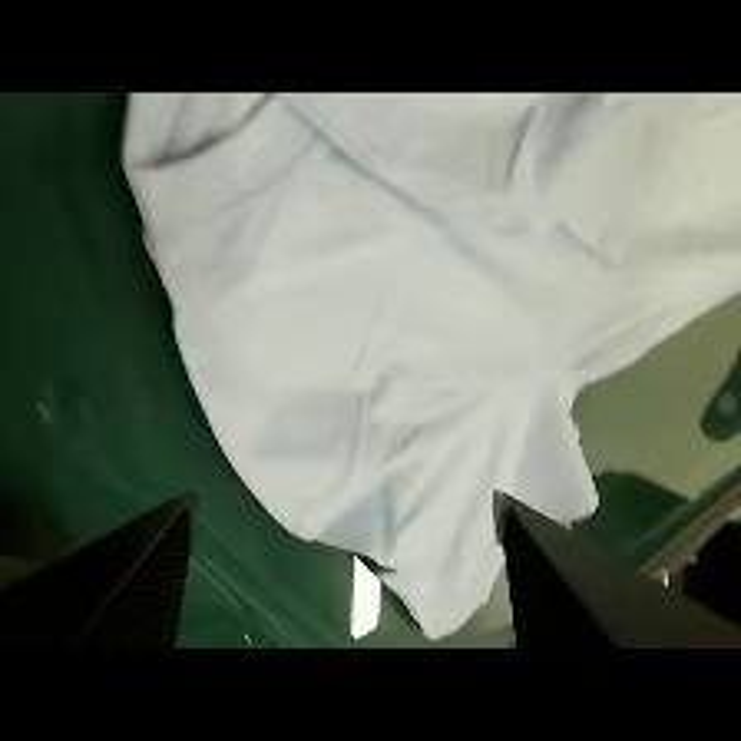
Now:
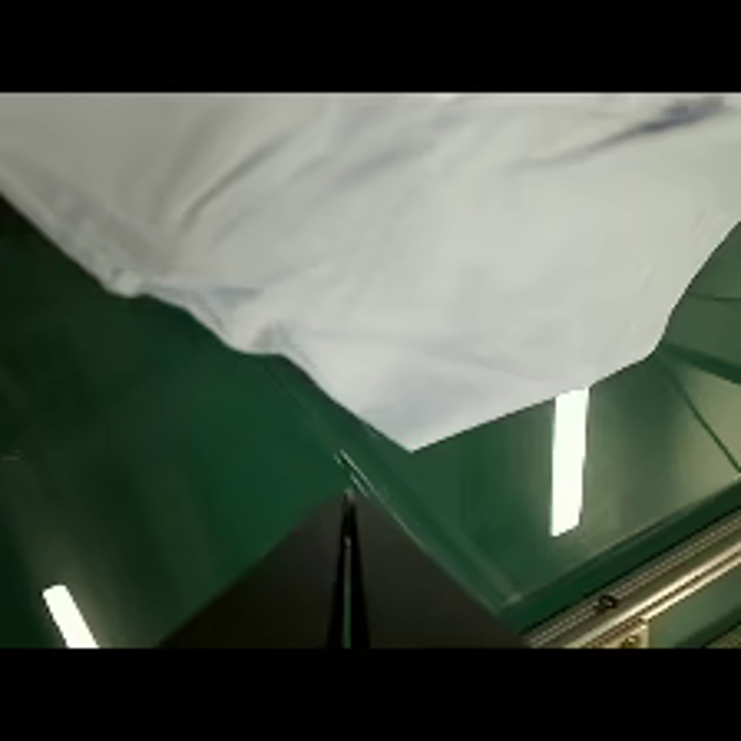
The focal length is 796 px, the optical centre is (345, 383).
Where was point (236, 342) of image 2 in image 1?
[292, 524]
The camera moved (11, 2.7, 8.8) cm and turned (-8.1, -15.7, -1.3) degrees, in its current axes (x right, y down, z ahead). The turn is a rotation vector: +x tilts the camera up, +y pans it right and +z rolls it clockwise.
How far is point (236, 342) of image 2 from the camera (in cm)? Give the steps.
Match in image 1: (292, 524)
Lens distortion: small
With the camera's turn undone = (292, 524) rotated by (8.1, 15.7, 1.3) degrees = (510, 412)
Parallax in x = 510 - 236 = 274 px
Pixels from centre = 510 - 345 = 165 px
Depth = (focal length * move right - pixels from centre * move ahead) / parallax = (796 * 11 - 165 * 8.8) / 274 = (8756 - 1452) / 274 = 7304 / 274 = 26.7 cm
